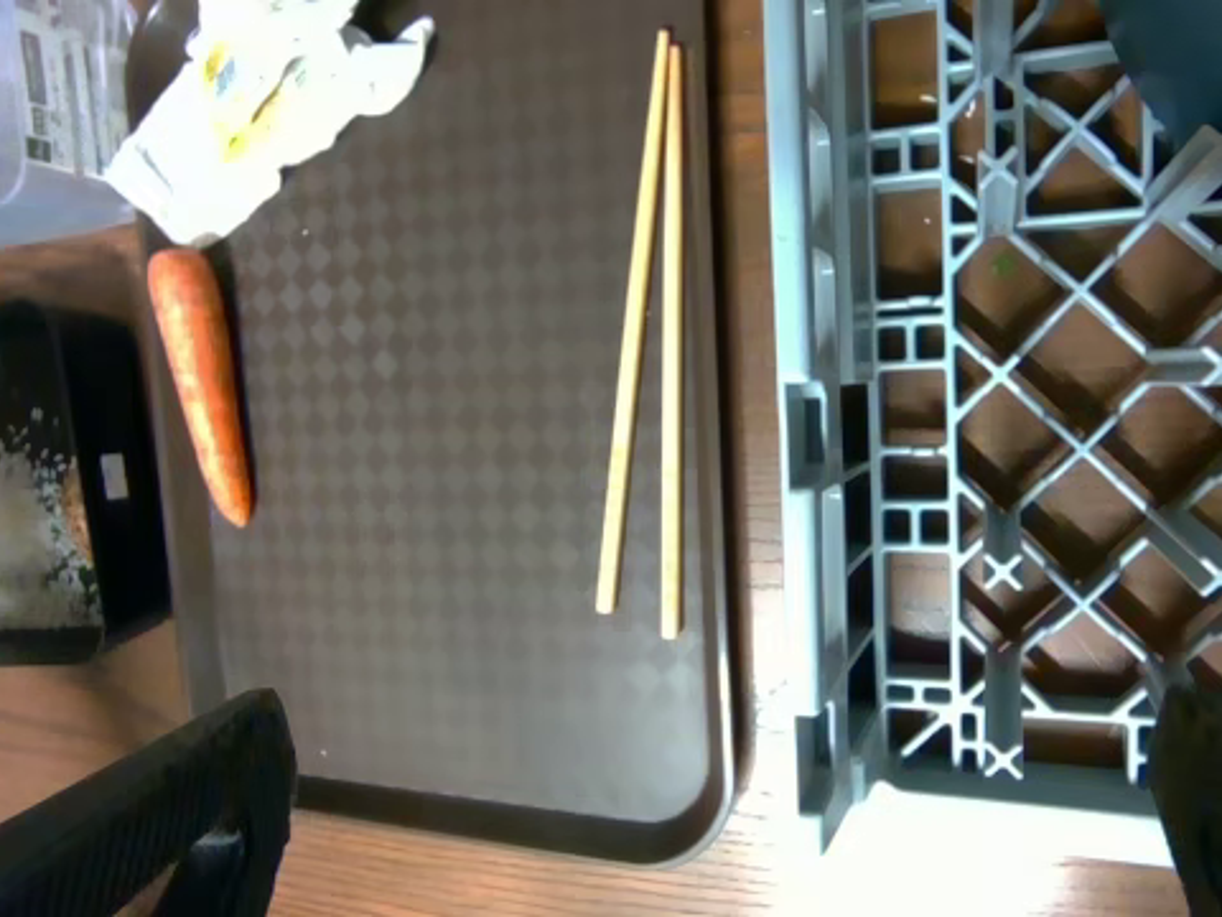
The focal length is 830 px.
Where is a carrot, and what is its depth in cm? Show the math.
Position in the image: (187, 296)
Edge pixels: (173, 247), (243, 527)
Apparent span = sqrt((243 - 173)**2 + (527 - 247)**2) = 289 px
Physical span ~ 13.8 cm
Depth = focal length * physical span / apparent span = 830 * 13.8 / 289 = 39.6 cm
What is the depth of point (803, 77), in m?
0.223
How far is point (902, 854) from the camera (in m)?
0.333
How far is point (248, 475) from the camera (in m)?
0.412
